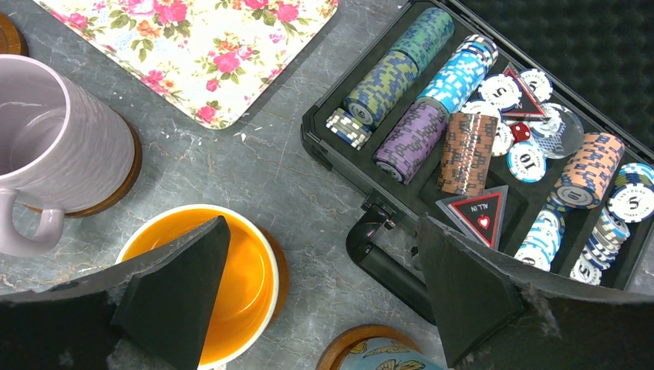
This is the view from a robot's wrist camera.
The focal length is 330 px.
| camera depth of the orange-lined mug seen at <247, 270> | 29.4 cm. |
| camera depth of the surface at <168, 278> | 9.2 cm. |
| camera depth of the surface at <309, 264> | 31.6 cm. |
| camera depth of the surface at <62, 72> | 32.2 cm. |
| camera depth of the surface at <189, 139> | 32.6 cm. |
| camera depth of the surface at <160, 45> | 33.9 cm. |
